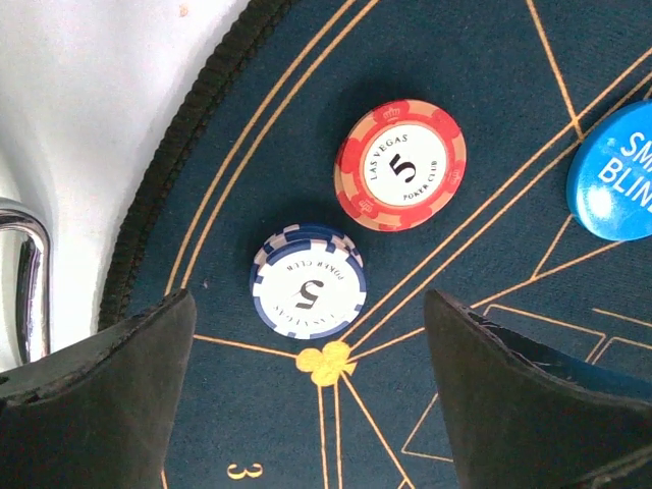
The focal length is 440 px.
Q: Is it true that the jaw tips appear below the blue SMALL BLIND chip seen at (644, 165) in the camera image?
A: yes
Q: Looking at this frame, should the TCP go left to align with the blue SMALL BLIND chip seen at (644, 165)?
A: no
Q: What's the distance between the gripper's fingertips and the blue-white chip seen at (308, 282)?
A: 0.6 centimeters
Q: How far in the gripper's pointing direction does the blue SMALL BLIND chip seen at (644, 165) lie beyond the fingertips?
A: 3.3 centimeters
